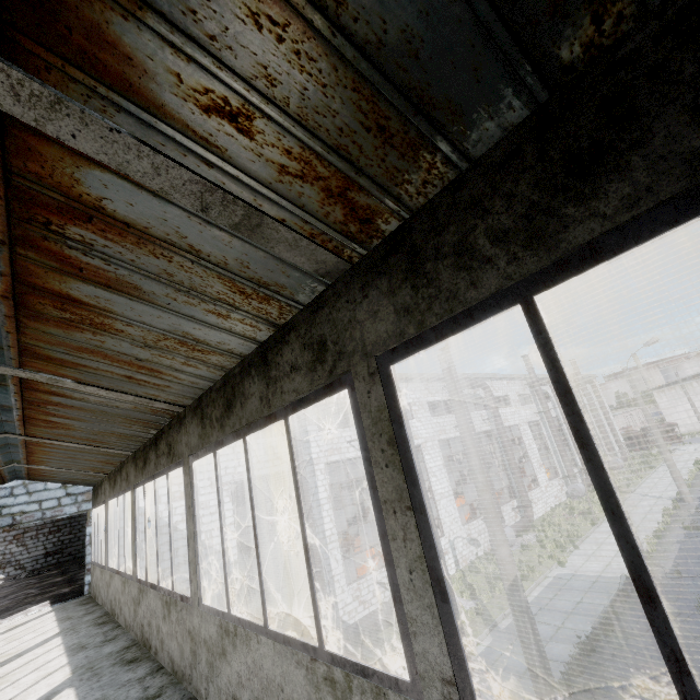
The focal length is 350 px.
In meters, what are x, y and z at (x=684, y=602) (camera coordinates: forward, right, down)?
(11.68, 11.15, 8.41)

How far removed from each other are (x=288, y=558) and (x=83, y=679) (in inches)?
1009

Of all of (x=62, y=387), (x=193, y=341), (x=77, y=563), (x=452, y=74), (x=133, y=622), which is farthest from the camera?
(x=77, y=563)

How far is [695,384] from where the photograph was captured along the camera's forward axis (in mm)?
54469

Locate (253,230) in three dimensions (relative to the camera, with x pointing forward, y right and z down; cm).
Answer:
(181, -50, -62)

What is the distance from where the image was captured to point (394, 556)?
5.51ft

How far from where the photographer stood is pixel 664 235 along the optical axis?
102cm

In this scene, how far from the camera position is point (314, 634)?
13297 millimetres

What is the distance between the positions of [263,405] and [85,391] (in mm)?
2443

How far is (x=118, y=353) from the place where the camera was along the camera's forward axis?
3.08 m

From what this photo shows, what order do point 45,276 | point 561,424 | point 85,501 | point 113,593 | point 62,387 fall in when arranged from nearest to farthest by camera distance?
point 45,276, point 62,387, point 113,593, point 85,501, point 561,424

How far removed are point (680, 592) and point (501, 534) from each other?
9612 millimetres

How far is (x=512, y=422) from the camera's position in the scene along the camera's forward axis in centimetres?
2936

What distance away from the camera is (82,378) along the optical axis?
141 inches

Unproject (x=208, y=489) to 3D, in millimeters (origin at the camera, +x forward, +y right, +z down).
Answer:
(12867, -5207, 5127)

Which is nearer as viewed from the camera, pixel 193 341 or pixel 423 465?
pixel 193 341

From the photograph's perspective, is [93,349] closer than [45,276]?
No

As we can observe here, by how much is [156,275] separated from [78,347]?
4.85 ft

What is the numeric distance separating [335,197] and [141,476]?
6.05 meters

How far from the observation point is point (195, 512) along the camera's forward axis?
3.81 m

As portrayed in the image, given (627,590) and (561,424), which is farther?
(561,424)

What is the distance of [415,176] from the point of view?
1.55 metres

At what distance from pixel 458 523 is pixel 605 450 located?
31.3m
